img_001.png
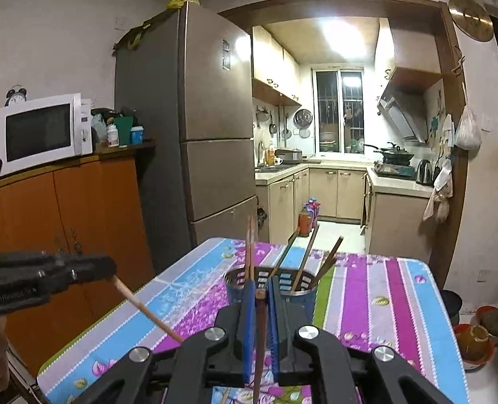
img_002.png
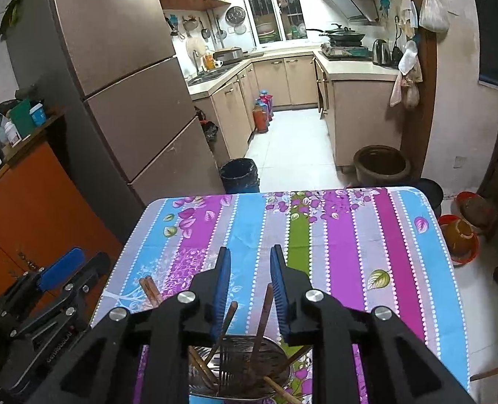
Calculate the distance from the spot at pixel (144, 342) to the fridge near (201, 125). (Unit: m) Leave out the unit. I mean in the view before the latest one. 0.88
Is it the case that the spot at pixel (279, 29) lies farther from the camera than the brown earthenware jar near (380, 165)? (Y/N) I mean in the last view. Y
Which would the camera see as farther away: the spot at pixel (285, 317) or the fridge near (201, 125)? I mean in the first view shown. fridge near (201, 125)
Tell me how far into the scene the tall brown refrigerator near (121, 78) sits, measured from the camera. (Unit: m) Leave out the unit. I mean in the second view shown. 0.63
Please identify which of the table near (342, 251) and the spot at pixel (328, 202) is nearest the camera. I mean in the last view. table near (342, 251)
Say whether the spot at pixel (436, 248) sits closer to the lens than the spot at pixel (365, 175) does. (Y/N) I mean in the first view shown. Y
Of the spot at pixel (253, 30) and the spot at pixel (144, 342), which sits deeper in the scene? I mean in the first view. spot at pixel (253, 30)
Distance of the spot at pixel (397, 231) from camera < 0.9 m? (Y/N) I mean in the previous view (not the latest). N
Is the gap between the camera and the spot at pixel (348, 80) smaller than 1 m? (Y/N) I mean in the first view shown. N
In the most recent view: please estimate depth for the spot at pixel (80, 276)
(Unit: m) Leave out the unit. 0.12
